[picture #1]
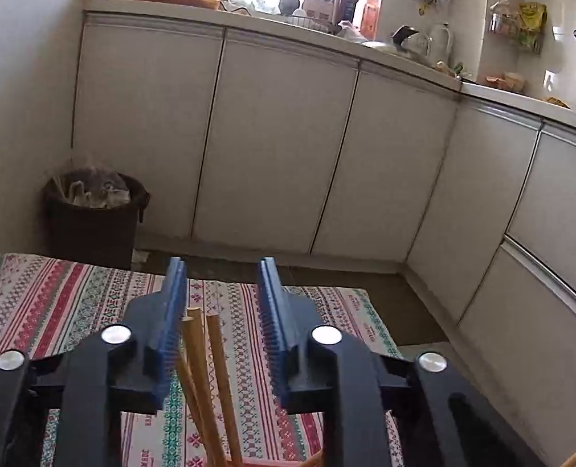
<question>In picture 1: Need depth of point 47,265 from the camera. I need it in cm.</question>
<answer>Roughly 43.2 centimetres.</answer>
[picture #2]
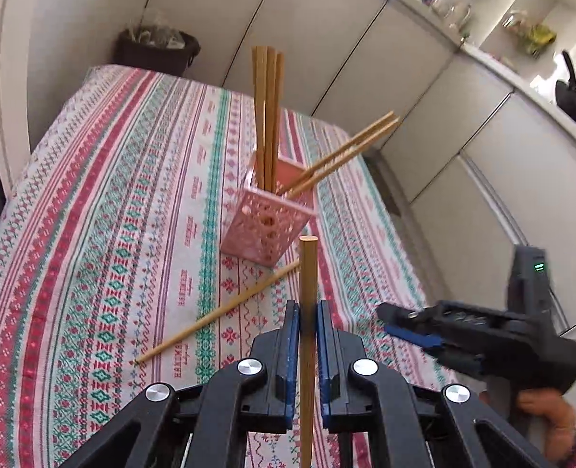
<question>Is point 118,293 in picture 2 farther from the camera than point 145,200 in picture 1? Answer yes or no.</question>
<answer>No.</answer>
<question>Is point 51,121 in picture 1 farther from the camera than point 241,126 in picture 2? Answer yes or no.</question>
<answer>Yes.</answer>
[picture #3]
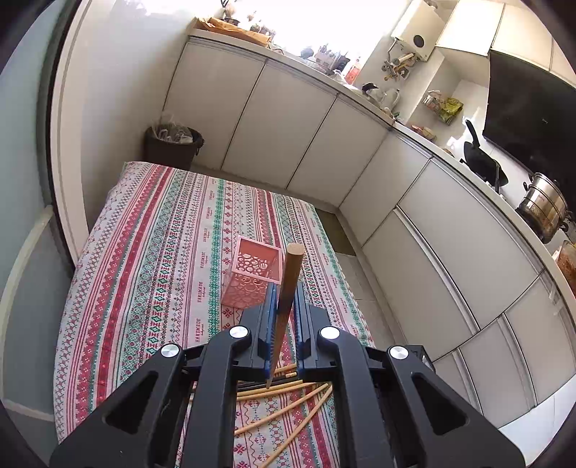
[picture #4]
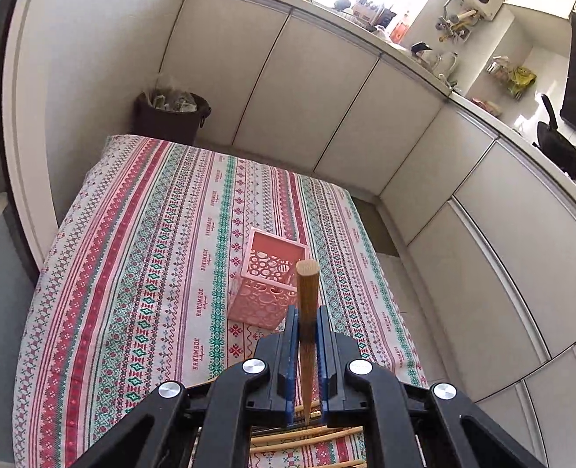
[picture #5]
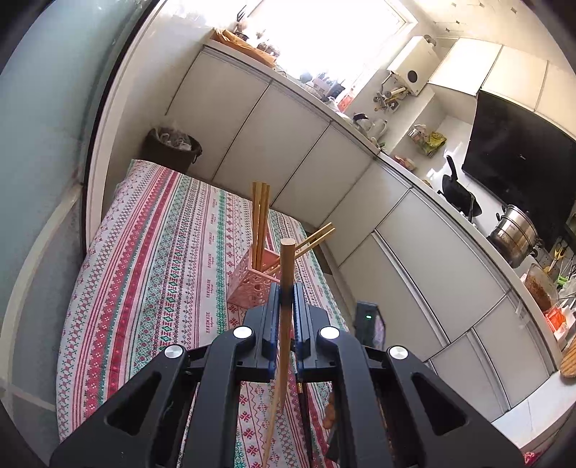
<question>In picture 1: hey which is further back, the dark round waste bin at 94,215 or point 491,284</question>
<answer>Point 491,284.</answer>
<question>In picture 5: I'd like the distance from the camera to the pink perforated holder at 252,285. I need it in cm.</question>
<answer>Roughly 36.2 centimetres.</answer>
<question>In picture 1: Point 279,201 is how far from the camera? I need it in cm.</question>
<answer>Roughly 106.0 centimetres.</answer>
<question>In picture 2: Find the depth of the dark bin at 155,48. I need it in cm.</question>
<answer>Roughly 64.6 centimetres.</answer>
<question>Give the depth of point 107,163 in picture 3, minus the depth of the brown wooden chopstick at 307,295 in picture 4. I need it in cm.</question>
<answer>37.3 centimetres.</answer>
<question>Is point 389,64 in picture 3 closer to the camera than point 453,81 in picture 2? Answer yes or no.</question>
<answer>No.</answer>
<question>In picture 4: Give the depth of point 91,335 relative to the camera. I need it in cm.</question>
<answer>Roughly 23.0 centimetres.</answer>
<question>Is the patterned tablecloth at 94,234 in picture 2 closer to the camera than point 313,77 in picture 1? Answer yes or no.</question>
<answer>Yes.</answer>
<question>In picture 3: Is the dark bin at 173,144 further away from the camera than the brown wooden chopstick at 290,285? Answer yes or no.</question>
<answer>Yes.</answer>
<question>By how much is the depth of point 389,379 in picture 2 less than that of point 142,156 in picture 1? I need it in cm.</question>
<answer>83.2 centimetres.</answer>
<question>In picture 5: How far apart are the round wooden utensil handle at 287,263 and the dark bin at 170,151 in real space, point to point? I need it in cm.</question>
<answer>Roughly 87.7 centimetres.</answer>
